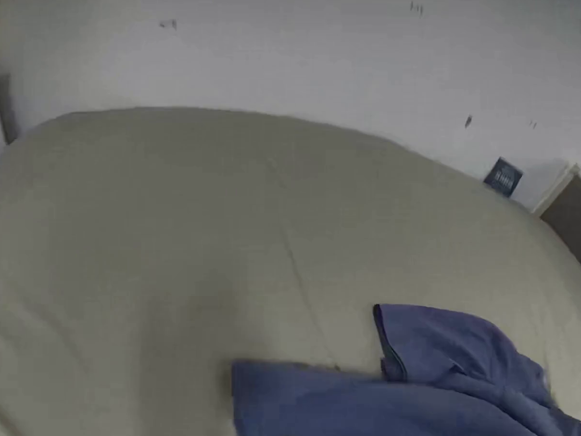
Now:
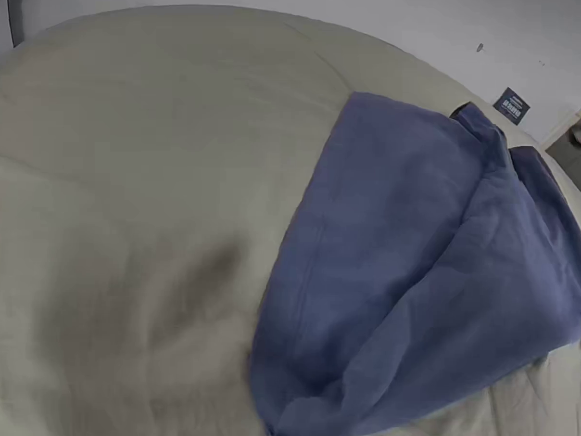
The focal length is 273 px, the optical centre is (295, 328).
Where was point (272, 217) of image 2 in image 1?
out of view
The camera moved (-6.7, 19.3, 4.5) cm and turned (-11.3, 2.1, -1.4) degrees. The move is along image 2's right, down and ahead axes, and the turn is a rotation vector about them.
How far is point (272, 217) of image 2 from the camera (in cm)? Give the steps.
In image 1: out of view, so can't triangulate
Depth ≈ 15.4 cm
